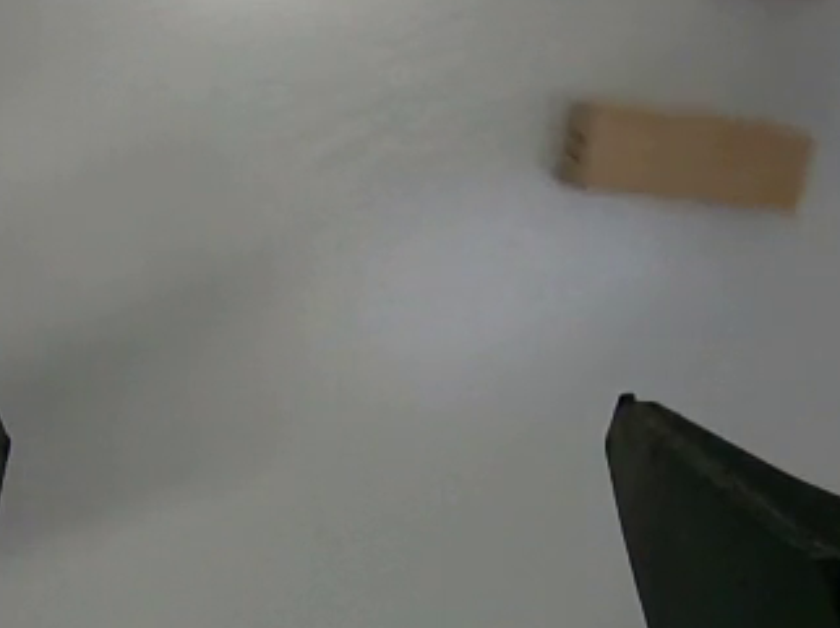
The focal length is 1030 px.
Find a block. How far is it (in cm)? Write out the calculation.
Position in the image: (682, 155)
Endpoints: (682, 198), (692, 113)
Apparent size = √((692 − 682)² + (198 − 113)²) = 86 px
Real size ≈ 2.5 cm
Depth = focal length × real size / apparent size = 1030 × 2.5 / 86 = 29.9 cm
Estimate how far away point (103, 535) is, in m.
0.292
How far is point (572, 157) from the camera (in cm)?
29.5
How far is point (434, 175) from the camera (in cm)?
28.8
